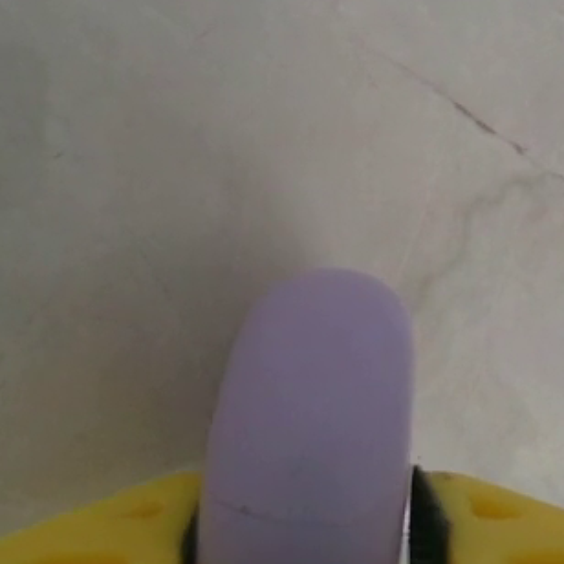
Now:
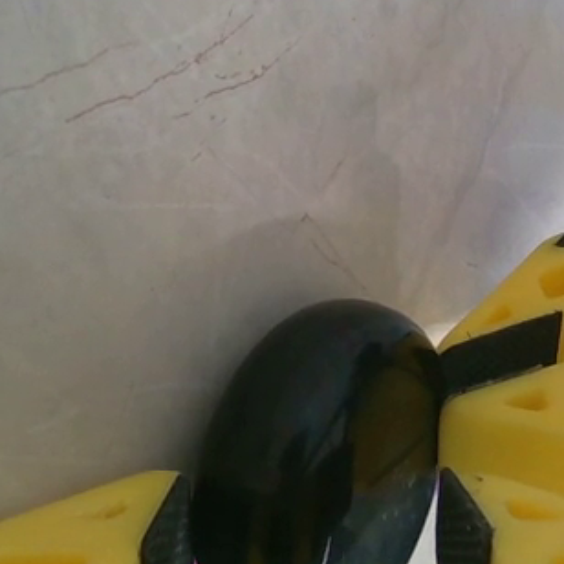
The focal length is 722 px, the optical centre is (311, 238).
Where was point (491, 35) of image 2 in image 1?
out of view
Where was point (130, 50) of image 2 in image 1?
out of view
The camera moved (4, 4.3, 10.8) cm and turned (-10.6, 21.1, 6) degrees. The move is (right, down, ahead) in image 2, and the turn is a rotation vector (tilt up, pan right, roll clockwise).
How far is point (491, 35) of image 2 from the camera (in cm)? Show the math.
Match in image 1: out of view, so can't triangulate
Depth by eye ≈ 14.0 cm
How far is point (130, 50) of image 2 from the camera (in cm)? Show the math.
Match in image 1: out of view, so can't triangulate
Depth by eye ≈ 7.8 cm
